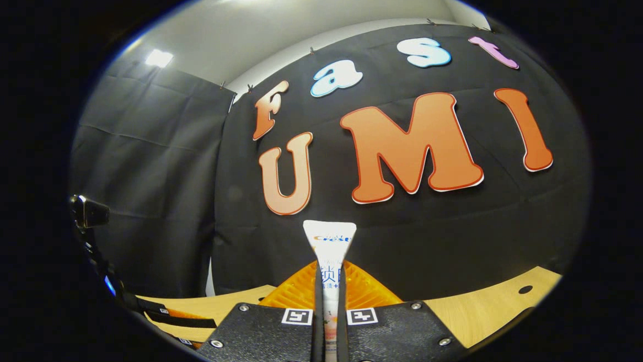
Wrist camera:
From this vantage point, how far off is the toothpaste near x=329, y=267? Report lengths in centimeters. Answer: Around 12.0 centimeters
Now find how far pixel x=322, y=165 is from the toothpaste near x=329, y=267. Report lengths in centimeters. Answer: Around 44.8 centimeters
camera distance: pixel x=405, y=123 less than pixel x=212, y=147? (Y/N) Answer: Y
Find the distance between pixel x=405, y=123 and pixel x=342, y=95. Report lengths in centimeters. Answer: Around 26.5 centimeters
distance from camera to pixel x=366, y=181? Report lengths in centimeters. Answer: Around 45.8 centimeters
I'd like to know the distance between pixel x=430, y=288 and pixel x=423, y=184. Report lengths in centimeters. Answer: Around 32.4 centimeters
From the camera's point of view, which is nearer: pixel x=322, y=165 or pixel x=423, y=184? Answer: Pixel x=423, y=184
